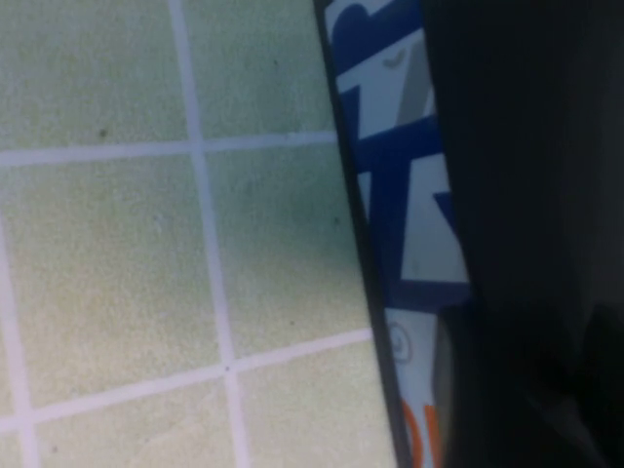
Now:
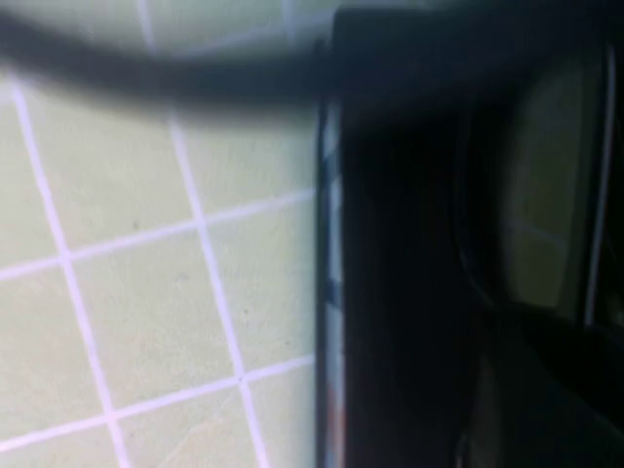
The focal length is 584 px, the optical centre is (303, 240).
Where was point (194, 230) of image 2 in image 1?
[188, 155]
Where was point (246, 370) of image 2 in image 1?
[235, 357]
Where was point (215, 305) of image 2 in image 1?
[205, 262]
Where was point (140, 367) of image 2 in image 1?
[85, 343]
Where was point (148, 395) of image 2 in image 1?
[91, 387]
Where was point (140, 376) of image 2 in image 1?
[83, 358]
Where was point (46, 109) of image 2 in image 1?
out of view
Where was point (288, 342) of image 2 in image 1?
[292, 321]
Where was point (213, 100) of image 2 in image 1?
out of view
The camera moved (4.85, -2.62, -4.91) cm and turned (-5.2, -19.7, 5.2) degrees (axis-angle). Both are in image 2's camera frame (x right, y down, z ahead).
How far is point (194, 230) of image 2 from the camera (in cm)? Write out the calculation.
In image 1: (188, 155)
Lens distortion: small
Without the rotation = (188, 155) rotated by (5.2, 19.7, -5.2) degrees = (381, 102)
Disparity in x = 381 - 194 = 187 px
Pixels from centre = 381 - 303 = 78 px
Depth = (focal length · move right - pixels from centre · move ahead) / disparity = (584 · 4.85 - 78 · (-4.91)) / 187 = (2832.4 - (-382.98)) / 187 = 3215.38 / 187 = 17.2 cm
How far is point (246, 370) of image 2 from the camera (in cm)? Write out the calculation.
In image 1: (235, 357)
Lens distortion: small
Without the rotation = (235, 357) rotated by (5.2, 19.7, -5.2) degrees = (447, 301)
Disparity in x = 447 - 246 = 201 px
Pixels from centre = 447 - 303 = 144 px
Depth = (focal length · move right - pixels from centre · move ahead) / disparity = (584 · 4.85 - 144 · (-4.91)) / 201 = (2832.4 - (-707.04)) / 201 = 3539.44 / 201 = 17.6 cm
